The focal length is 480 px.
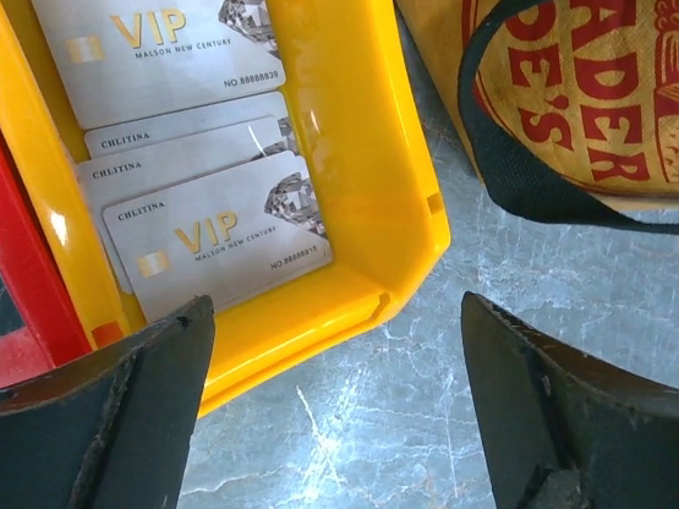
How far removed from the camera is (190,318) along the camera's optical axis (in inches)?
4.97

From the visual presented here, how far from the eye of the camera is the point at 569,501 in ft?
0.263

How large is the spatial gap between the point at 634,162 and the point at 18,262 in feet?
0.710

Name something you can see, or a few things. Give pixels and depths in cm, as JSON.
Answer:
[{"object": "yellow bin", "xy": [415, 214], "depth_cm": 17.7}, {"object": "tan tote bag", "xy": [604, 75], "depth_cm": 17.8}, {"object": "credit cards", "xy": [207, 240], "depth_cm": 20.5}]

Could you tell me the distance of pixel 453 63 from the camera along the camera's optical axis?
0.754 ft

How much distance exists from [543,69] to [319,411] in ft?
0.626

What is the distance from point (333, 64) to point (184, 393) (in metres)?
0.133

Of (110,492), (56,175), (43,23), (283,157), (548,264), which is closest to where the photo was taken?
(110,492)

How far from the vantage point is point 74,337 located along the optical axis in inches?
4.68

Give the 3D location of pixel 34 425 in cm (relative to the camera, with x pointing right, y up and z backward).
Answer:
(-4.0, -2.2, -6.3)

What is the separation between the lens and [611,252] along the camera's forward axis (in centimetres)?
35.9

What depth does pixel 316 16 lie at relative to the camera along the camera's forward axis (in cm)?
18.5

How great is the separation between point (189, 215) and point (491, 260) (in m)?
0.186

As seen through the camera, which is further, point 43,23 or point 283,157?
point 283,157

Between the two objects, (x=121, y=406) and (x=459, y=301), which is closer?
(x=121, y=406)

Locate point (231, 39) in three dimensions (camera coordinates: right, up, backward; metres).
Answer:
(-0.044, 0.089, -0.196)

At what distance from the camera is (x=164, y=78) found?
0.187 meters

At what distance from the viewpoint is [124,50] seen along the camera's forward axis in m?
0.178
